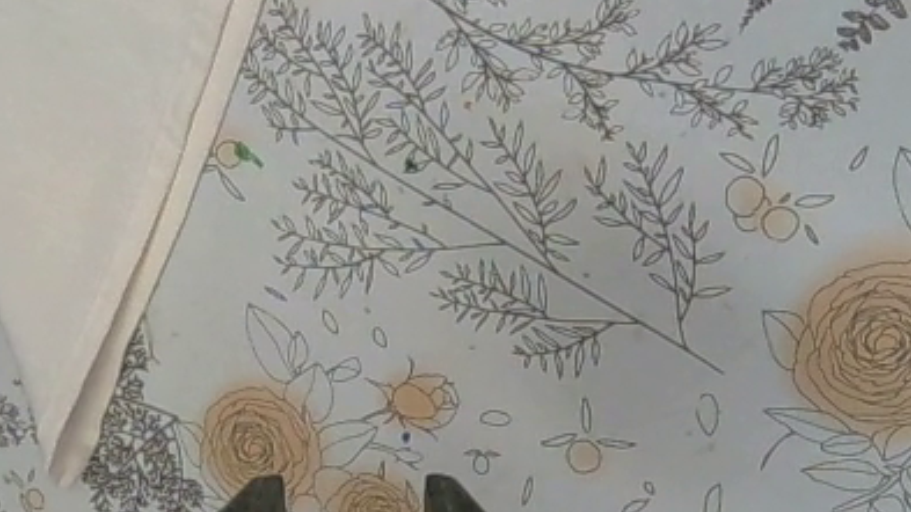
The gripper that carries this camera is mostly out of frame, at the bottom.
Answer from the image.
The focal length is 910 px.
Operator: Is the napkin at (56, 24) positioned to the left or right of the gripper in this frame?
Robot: left
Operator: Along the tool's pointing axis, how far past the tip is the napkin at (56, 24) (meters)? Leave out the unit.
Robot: 0.178
